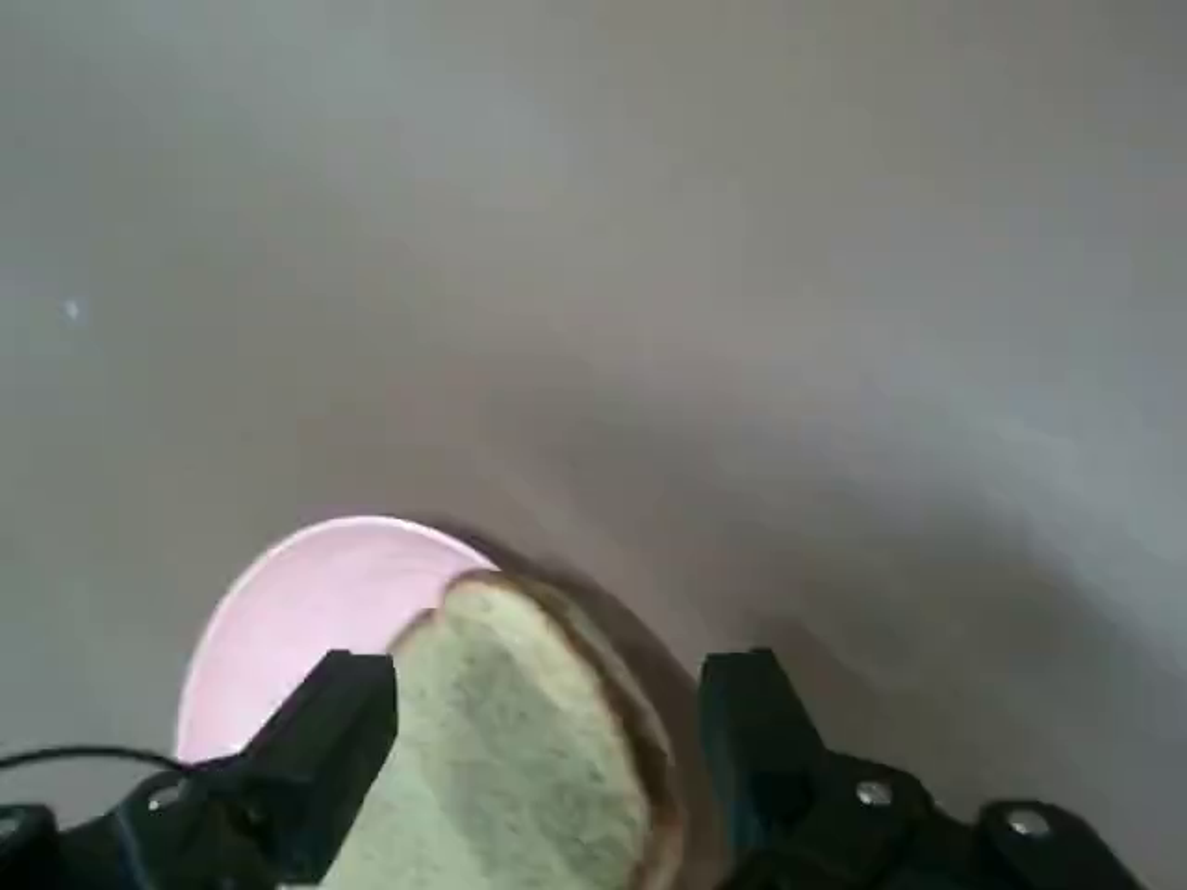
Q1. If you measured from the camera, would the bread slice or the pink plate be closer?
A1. bread slice

